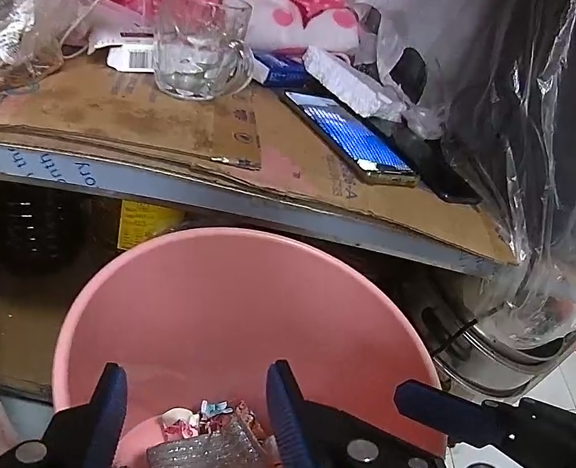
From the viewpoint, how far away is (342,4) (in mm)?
492

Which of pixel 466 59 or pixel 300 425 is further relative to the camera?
pixel 466 59

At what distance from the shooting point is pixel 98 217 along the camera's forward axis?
2.071 ft

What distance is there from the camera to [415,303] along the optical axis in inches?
22.60

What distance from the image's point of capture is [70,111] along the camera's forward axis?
0.933 feet

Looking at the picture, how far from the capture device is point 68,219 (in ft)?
2.046

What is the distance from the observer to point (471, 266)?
39.3 centimetres

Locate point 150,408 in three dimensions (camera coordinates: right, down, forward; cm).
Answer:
(-12.3, 16.2, 34.8)

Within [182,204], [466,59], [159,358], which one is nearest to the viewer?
[159,358]

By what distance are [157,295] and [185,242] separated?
39 millimetres

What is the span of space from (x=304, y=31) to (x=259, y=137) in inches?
8.59

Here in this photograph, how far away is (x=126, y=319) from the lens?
9.12 inches

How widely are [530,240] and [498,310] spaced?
87 millimetres

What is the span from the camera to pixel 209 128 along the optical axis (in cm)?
32.8

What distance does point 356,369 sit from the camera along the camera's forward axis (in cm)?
30.1

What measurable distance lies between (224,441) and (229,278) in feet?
0.422

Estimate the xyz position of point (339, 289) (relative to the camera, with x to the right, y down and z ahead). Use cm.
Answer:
(3.8, 3.9, 29.8)

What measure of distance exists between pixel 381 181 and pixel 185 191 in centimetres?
16.6

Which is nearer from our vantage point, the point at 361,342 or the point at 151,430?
the point at 361,342

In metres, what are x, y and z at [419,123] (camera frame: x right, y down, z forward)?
(0.169, -0.138, 0.498)

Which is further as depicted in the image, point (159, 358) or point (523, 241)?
point (523, 241)

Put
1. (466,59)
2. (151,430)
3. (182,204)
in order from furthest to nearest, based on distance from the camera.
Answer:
1. (466,59)
2. (151,430)
3. (182,204)

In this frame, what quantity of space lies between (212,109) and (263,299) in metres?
0.173
